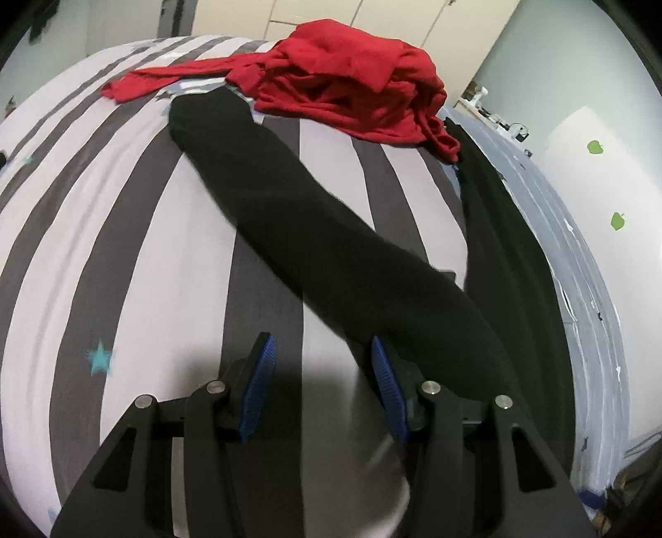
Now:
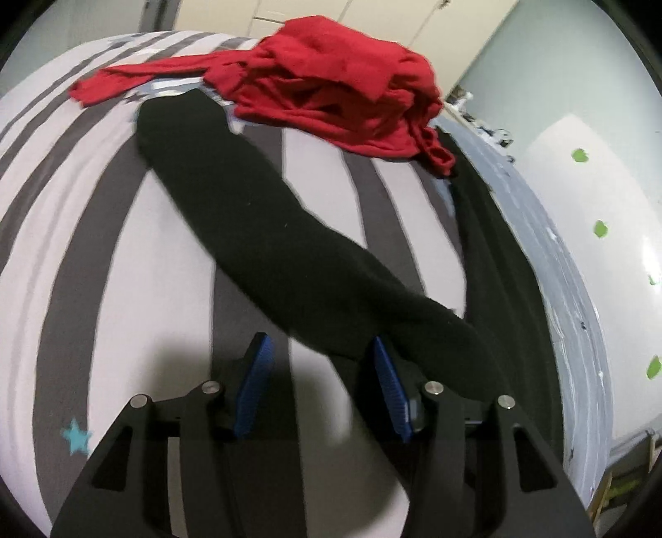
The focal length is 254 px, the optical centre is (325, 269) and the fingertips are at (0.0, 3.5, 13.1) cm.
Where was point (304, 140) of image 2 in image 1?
[318, 129]
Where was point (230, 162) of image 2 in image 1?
[254, 145]
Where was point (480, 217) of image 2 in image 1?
[485, 198]
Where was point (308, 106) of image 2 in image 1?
[321, 99]
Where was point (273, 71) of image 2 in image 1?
[288, 70]
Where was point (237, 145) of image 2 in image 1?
[259, 134]
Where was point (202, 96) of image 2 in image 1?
[228, 93]
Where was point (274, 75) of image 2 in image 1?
[289, 73]
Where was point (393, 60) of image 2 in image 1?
[394, 55]
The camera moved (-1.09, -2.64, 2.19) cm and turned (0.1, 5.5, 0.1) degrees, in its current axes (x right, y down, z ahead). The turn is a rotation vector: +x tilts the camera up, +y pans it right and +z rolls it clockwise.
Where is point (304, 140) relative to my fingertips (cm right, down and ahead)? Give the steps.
In image 1: (318, 129)
Lens distortion: too large to triangulate
Estimated depth: about 20.8 cm
Right of the camera: about -1.9 cm
Down from the camera: about -11.7 cm
From the fingertips = (right, down, depth) - fingertips = (-1.9, -11.7, 20.8) - (0.0, 3.5, 13.1) = (-1.9, -15.2, 7.7) cm
Is that point where the fingertips would close? no
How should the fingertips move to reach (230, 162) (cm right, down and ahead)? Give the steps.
In image 1: (254, 145)
Lens distortion: too large to triangulate
Estimated depth: about 14.0 cm
Right of the camera: about -5.9 cm
Down from the camera: about -6.6 cm
From the fingertips = (right, down, depth) - fingertips = (-5.9, -6.6, 14.0) - (0.0, 3.5, 13.1) = (-5.9, -10.1, 0.9) cm
Is that point where the fingertips would close? no
